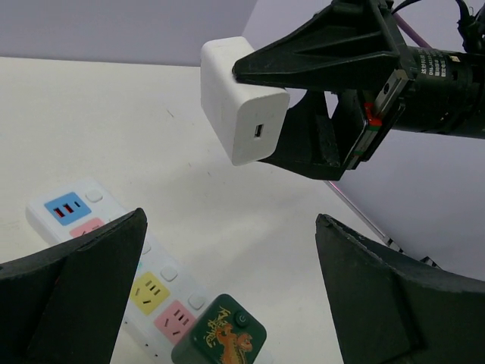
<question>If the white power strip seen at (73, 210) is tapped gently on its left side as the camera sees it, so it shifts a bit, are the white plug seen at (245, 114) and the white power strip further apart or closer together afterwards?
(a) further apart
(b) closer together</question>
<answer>(b)</answer>
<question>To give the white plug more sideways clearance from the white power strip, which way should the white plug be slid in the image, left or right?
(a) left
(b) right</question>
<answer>(b)</answer>
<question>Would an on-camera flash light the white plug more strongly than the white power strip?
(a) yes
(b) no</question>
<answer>(a)</answer>
